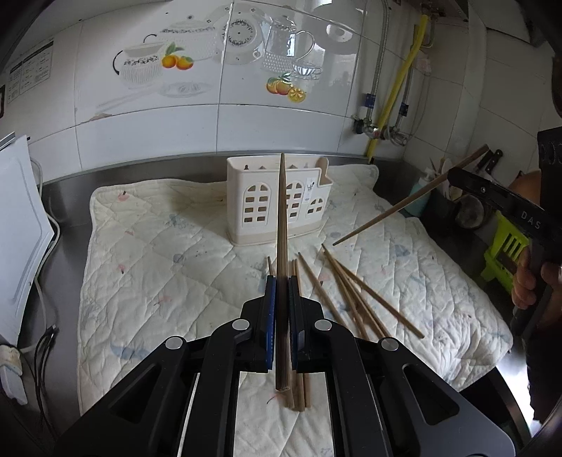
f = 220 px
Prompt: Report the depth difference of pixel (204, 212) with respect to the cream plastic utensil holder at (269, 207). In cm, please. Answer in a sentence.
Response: It's 8.5 centimeters farther away.

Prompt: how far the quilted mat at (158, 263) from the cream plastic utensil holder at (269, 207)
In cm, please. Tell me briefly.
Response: Around 21.0 centimeters.

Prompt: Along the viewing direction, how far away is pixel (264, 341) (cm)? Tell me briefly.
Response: Roughly 7.3 centimeters from the viewpoint.

